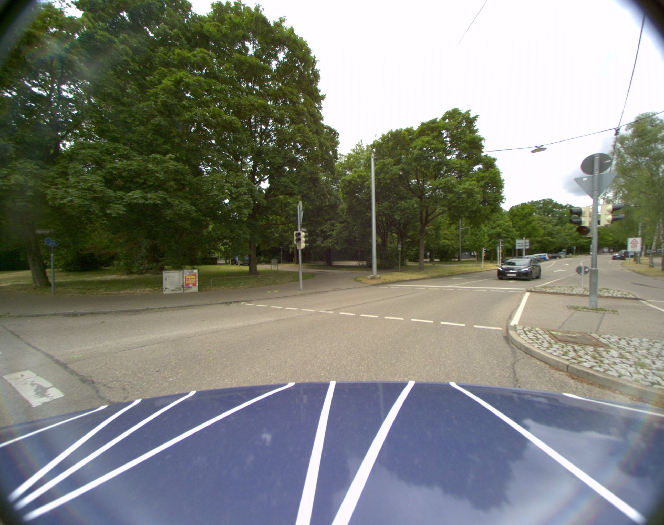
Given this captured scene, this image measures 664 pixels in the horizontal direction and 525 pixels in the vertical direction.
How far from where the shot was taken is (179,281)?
11.1 meters

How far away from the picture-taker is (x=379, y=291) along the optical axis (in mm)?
13769

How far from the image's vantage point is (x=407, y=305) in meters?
9.22

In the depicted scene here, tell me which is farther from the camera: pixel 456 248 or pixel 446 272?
pixel 456 248

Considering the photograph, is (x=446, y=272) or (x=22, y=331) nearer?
(x=22, y=331)

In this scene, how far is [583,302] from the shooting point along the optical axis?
9.13 metres

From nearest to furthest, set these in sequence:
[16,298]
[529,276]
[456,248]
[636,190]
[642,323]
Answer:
[642,323], [16,298], [529,276], [636,190], [456,248]

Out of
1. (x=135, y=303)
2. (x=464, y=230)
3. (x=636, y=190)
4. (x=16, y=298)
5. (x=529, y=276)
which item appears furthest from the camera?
(x=464, y=230)

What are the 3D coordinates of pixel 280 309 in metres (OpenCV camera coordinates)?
(-1.94, 1.62, 8.59)

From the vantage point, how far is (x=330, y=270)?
27.9 metres

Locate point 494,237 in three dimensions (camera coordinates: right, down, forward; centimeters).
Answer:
(2820, -478, 4093)

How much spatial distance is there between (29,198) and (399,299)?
46.4ft

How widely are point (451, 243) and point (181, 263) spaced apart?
41.6 metres

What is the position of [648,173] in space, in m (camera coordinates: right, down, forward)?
(24.83, -7.17, 18.38)

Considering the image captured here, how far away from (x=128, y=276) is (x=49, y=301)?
10.6m

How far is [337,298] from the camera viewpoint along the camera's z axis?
10.6 m

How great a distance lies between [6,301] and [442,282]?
77.8ft

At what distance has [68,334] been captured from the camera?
5940 millimetres

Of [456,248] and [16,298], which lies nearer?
[16,298]

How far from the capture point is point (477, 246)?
31.4 meters

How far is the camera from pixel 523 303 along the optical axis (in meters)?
9.00

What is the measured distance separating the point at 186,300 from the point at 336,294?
22.2 ft

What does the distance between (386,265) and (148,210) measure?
2437 cm
